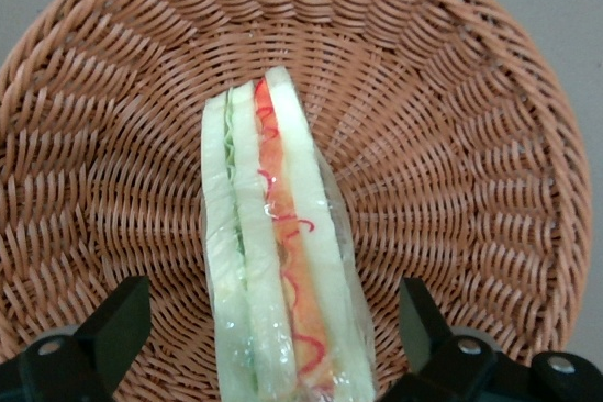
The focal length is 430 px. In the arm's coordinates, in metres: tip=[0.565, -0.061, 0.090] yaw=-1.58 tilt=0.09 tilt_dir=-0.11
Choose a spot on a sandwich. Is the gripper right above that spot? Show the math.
Sandwich: at (279, 253)
Where the gripper would land: (277, 284)
Offset right in the image ≈ 0.001 m
Offset up in the image ≈ 0.016 m
Image right, in the arm's axes = (cos(yaw), sin(yaw)) = (cos(-1.58), sin(-1.58)) = (-0.009, -1.000)
Image up, in the arm's axes = (-sin(yaw), cos(yaw)) = (1.000, -0.009)
Move = offset right × image right + offset up × image up = 0.001 × (-0.009, -1.000) + 0.016 × (1.000, -0.009) = (0.016, -0.001) m
Goal = tip + move = (0.565, -0.061) + (0.016, -0.001) = (0.581, -0.062) m
Distance to move = √(0.016² + (-0.001)²) = 0.016 m
Lined up (within 0.02 m)? 0.016 < 0.02, so yes
